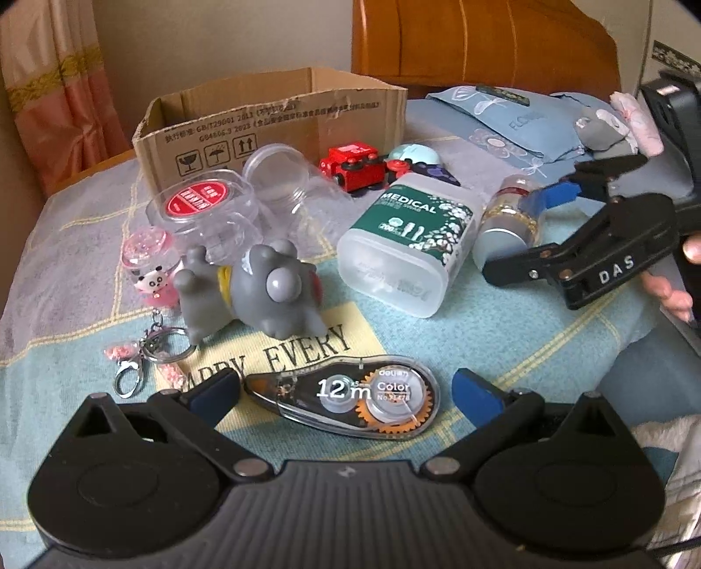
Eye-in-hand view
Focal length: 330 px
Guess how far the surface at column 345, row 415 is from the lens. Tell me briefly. It's 13.1 cm away.
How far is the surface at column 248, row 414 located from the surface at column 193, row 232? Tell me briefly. Approximately 11.3 cm.
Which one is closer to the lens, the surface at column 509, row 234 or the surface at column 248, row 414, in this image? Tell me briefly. It's the surface at column 248, row 414.
